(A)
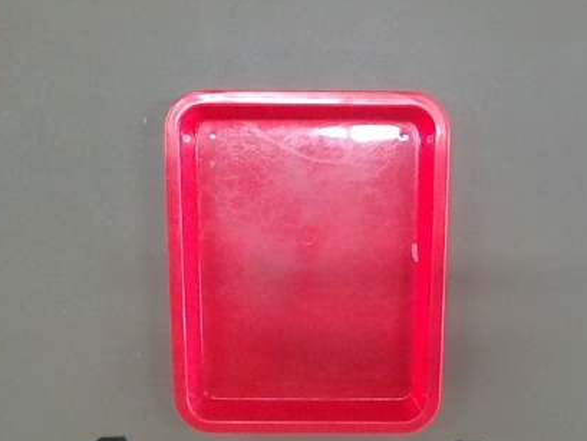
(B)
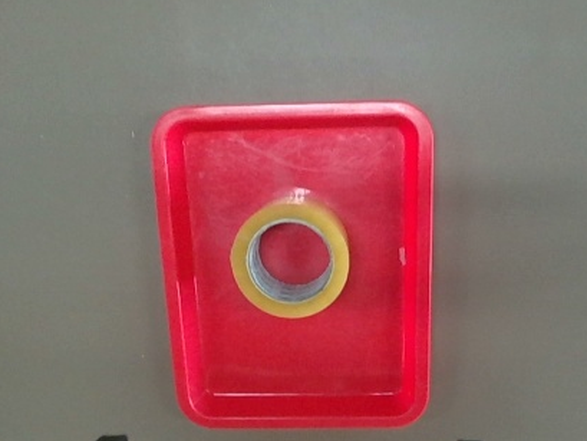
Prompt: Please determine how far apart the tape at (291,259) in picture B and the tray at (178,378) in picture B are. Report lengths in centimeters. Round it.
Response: 17

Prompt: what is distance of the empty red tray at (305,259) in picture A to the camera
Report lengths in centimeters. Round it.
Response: 56

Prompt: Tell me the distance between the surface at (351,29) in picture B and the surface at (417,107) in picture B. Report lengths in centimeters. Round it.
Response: 9

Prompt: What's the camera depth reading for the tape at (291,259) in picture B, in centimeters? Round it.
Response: 58

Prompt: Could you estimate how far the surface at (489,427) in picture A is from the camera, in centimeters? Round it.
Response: 56

